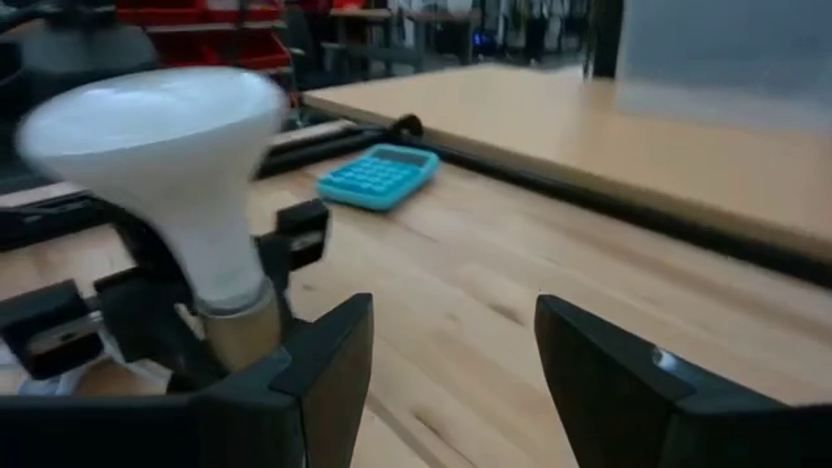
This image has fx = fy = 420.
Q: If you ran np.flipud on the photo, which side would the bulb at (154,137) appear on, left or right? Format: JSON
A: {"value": "left"}
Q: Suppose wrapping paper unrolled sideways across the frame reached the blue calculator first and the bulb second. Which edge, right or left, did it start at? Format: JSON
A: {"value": "right"}
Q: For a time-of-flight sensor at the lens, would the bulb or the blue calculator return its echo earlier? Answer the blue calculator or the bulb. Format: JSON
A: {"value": "the bulb"}
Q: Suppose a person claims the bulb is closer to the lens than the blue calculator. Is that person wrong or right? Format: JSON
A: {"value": "right"}
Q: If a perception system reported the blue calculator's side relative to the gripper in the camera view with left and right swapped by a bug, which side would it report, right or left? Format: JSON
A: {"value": "right"}
